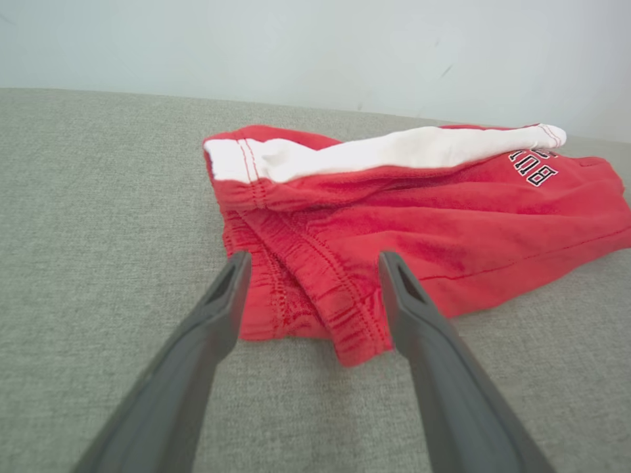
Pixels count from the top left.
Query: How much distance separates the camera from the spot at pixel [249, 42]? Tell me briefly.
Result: The spot at pixel [249, 42] is at a depth of 38.7 centimetres.
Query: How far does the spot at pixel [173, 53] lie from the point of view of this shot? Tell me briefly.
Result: The spot at pixel [173, 53] sits 37.8 centimetres from the camera.
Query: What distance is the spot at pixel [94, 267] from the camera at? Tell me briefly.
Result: The range from the camera to the spot at pixel [94, 267] is 14.0 centimetres.
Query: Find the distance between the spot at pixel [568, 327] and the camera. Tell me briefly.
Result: Measured from the camera, the spot at pixel [568, 327] is 16.1 centimetres away.
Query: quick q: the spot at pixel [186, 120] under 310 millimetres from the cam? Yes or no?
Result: Yes
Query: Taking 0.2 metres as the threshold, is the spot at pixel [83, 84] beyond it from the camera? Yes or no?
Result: Yes
